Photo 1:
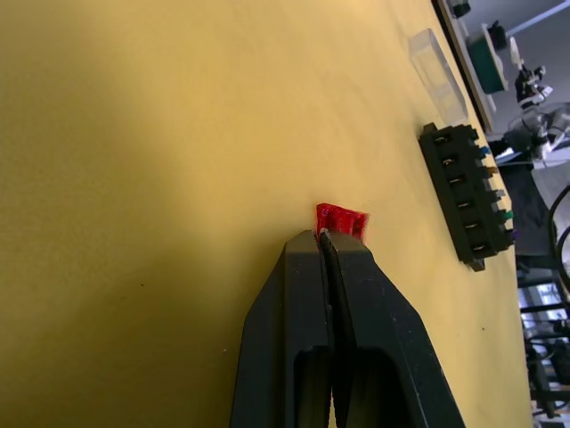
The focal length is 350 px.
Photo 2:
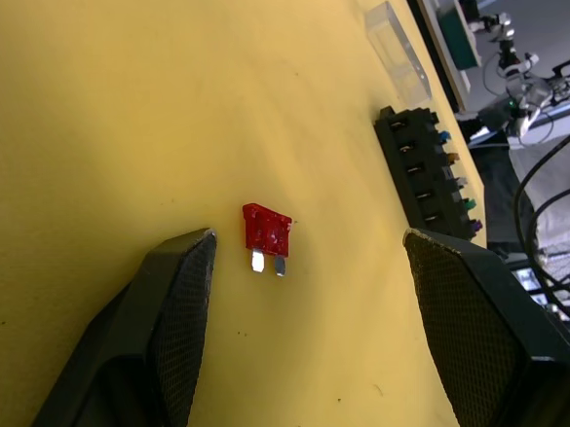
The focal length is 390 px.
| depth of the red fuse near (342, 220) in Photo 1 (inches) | 5 |
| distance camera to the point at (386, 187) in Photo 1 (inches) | 7 |
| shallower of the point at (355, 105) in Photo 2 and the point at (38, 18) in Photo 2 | point at (38, 18) in Photo 2 |
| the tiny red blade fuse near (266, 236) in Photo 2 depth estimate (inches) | 5 |
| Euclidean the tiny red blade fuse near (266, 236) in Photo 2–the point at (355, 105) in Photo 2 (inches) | 6 |
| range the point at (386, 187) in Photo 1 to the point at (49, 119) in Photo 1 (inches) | 6 |
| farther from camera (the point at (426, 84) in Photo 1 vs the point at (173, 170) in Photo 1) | point at (426, 84) in Photo 1 |
